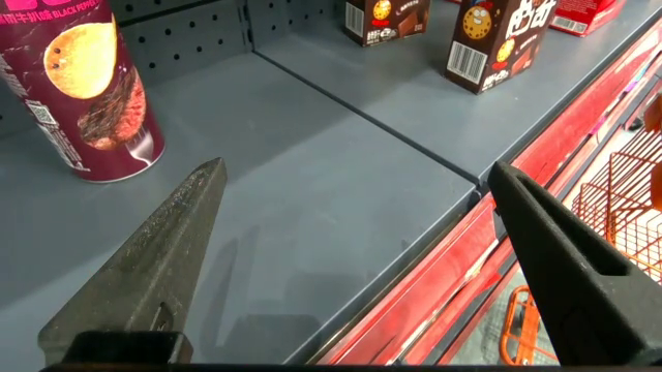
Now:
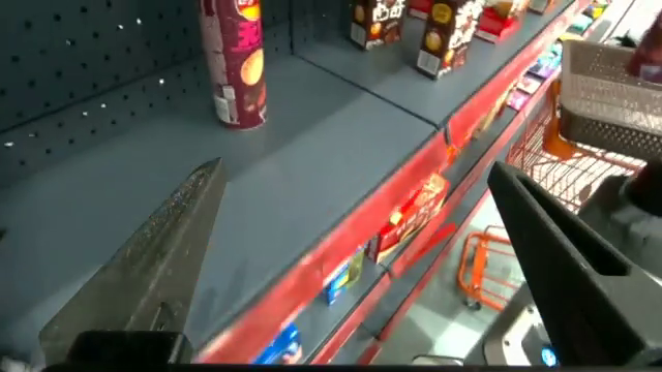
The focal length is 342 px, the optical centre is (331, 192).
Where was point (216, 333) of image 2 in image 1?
out of view
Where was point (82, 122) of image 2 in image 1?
out of view
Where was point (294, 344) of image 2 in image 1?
out of view
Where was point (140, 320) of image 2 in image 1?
on the gripper
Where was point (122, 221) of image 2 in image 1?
out of view
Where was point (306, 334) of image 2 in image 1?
out of view
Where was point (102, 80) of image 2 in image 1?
out of view
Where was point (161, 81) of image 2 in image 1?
out of view
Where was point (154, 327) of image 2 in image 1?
on the gripper
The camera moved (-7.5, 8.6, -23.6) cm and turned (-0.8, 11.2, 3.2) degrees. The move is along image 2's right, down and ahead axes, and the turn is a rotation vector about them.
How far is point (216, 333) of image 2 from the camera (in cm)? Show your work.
In image 1: out of view, so can't triangulate
Depth by eye ≈ 26.7 cm
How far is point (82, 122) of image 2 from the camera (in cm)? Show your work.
In image 1: out of view, so can't triangulate
Depth by eye ≈ 37.8 cm
